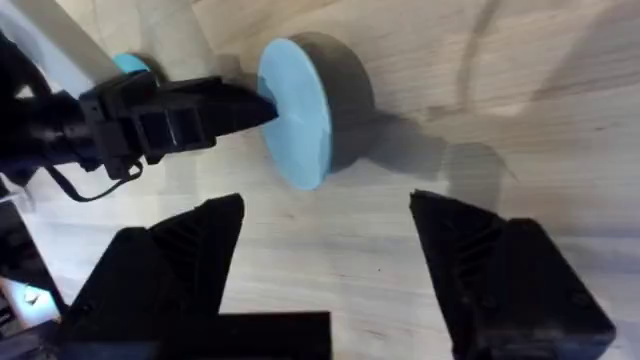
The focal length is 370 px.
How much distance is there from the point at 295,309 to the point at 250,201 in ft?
0.44

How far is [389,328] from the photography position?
1.116 ft

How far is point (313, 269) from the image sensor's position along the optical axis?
1.209ft

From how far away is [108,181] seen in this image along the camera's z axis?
540mm

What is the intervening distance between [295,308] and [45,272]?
1280mm

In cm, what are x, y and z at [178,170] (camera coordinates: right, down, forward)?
(-17.3, -0.5, 43.3)

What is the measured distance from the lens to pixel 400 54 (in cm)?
24.6

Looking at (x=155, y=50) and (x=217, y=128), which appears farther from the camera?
(x=155, y=50)

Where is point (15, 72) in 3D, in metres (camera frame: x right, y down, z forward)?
(-0.224, -0.074, 0.265)

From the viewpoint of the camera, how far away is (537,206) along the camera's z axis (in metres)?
0.23

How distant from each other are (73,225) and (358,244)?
61.3cm

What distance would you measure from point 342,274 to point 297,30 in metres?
0.22

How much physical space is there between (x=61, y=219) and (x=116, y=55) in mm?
452

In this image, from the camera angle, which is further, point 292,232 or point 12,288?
point 12,288

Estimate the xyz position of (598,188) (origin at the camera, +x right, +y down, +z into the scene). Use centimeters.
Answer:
(15.9, 0.8, 21.2)

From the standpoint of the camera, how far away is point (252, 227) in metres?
0.40

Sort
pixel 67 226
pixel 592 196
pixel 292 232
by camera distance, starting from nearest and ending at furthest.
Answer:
pixel 592 196 < pixel 292 232 < pixel 67 226

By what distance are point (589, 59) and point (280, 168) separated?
228mm

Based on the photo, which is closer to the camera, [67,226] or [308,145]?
[308,145]

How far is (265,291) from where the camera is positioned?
16.77 inches

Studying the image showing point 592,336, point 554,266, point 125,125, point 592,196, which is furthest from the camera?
point 125,125

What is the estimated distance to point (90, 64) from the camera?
270mm

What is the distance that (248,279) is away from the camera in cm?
43.6
